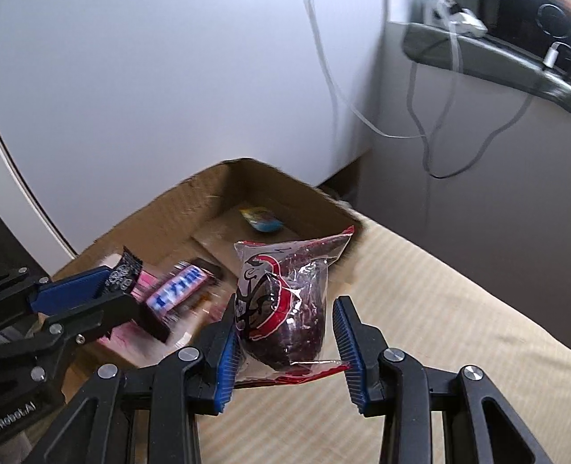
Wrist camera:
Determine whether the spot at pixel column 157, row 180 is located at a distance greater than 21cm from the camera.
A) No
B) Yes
B)

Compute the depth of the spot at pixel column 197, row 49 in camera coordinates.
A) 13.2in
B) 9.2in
B)

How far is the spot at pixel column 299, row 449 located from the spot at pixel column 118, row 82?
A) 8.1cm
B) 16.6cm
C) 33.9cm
C)

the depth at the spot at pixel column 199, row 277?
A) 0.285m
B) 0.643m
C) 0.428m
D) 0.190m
D)

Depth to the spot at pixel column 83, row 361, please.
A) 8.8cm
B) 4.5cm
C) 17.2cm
C)

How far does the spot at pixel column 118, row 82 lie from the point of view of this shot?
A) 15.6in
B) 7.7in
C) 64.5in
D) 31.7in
B)

